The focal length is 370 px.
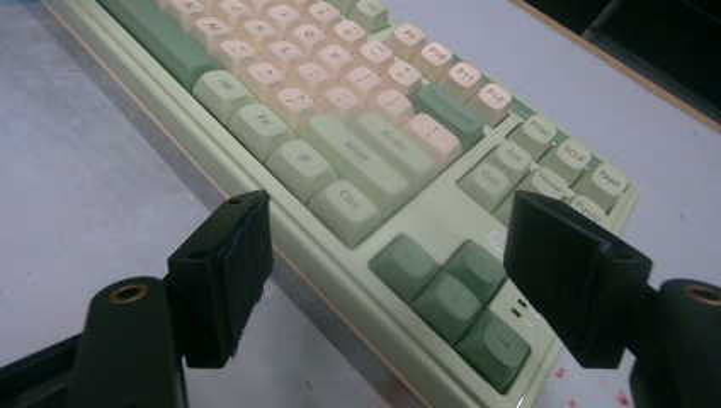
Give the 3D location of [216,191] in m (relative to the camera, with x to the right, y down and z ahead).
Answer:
(-0.058, -0.006, 0.150)

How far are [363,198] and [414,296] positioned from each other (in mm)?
38

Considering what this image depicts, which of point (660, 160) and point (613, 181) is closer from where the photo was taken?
point (613, 181)

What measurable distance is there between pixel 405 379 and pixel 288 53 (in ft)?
0.472

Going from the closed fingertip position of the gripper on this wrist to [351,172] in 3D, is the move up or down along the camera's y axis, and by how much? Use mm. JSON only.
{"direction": "up", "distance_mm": 21}

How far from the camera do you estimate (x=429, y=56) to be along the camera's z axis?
18.9 cm

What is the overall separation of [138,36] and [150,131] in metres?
0.042

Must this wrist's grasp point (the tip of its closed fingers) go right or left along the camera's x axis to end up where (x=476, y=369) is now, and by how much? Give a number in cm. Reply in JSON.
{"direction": "right", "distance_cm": 2.7}

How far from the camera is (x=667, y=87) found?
1.326 m

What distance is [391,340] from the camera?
0.380ft

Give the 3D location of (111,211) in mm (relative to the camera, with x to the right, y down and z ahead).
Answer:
(-90, 2, 133)

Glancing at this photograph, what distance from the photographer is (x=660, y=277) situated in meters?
0.196

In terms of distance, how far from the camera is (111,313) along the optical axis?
0.061m

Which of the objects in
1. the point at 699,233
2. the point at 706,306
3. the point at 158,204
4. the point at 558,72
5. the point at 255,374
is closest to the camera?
the point at 706,306

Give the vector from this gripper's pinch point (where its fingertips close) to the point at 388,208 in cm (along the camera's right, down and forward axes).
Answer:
(0.2, -0.7, 2.3)

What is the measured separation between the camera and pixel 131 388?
1.87 inches

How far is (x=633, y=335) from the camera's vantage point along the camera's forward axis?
6.9 cm

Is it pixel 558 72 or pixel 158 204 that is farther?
pixel 558 72

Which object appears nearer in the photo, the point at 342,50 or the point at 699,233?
the point at 342,50

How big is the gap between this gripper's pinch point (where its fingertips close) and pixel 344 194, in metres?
0.026

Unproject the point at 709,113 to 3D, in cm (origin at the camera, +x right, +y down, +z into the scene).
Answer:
(124.0, -32.6, 129.6)

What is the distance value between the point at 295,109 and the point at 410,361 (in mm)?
102

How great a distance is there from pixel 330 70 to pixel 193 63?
59mm

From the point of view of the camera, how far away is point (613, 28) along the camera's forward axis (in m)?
1.327

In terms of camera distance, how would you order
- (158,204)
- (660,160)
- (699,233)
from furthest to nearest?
(660,160), (699,233), (158,204)

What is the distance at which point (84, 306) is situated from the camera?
0.113m

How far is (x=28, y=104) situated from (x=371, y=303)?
0.527ft
